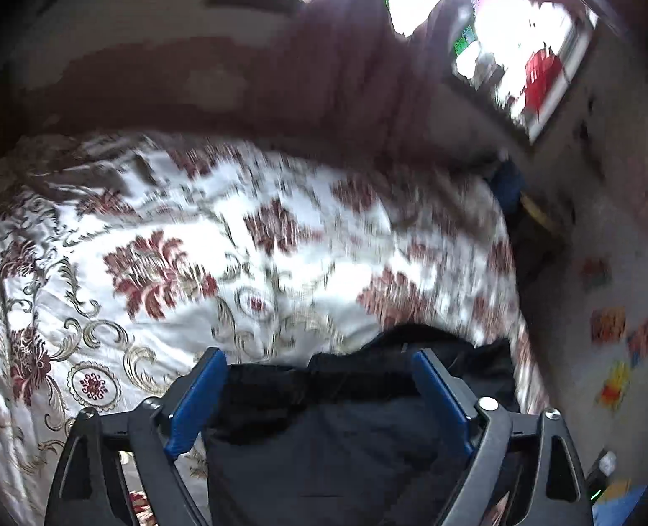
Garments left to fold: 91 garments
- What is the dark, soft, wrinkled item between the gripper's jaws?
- A piece of black fabric
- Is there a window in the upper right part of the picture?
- Yes, there is a bright window at the upper right.
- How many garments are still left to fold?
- There are 91 garments left to fold.
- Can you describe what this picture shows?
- A gripper with two dark jaws is positioned over black fabric lying on a shiny, flower-patterned cover, with a bright window and a wall with colourful pictures behind.
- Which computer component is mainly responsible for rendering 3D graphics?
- The graphics card (GPU)
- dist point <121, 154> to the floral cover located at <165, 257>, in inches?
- 16.7 inches
